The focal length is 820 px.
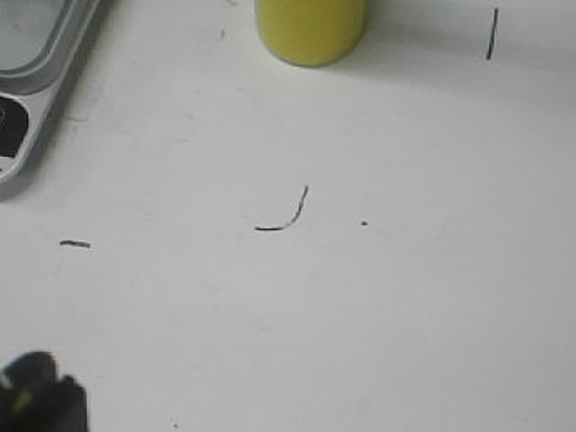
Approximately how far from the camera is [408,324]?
1.318 ft

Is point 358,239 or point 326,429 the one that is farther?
point 358,239

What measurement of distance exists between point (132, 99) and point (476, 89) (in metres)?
0.192

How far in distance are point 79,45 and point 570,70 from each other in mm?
280

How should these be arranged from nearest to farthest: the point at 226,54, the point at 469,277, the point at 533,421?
the point at 533,421 → the point at 469,277 → the point at 226,54

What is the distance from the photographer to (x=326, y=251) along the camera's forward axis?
0.420m

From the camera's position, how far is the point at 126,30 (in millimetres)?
475

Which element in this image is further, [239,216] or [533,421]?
[239,216]

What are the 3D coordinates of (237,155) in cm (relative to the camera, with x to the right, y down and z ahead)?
(-2.7, -3.2, 44.3)

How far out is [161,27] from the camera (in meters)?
0.477

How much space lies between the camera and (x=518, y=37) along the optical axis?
18.56 inches

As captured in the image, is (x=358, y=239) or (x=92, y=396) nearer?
(x=92, y=396)

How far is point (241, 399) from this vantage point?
390mm

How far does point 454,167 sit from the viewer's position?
43.7 centimetres

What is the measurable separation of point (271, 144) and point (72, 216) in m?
0.110

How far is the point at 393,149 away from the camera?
44.3cm

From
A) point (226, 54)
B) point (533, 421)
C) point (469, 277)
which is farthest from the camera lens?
point (226, 54)

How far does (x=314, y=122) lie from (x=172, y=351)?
0.474 ft

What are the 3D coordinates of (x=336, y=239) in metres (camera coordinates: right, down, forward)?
(0.025, 0.012, 0.422)

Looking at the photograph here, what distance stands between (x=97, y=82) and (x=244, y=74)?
0.268ft

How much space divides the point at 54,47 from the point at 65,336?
148 mm

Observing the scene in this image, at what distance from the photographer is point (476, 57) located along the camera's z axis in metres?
0.466

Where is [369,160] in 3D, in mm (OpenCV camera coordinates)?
(44, -30, 440)
